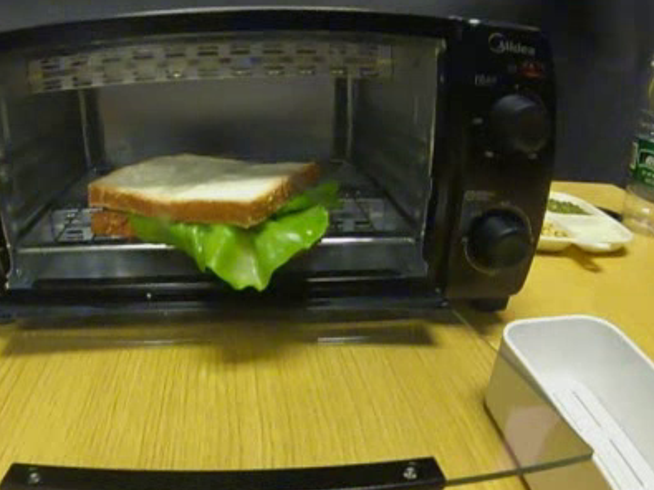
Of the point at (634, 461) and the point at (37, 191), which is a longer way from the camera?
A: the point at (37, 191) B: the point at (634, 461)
A
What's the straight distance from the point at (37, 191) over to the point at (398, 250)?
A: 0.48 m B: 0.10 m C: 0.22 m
C
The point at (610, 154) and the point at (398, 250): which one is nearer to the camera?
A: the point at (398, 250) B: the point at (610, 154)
A
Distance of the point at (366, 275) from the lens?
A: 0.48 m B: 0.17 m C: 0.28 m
C
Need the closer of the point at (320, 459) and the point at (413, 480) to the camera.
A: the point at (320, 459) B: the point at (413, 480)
B
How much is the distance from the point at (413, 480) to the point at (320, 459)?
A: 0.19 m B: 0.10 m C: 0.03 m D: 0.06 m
D
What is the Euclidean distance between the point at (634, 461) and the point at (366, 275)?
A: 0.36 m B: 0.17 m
B
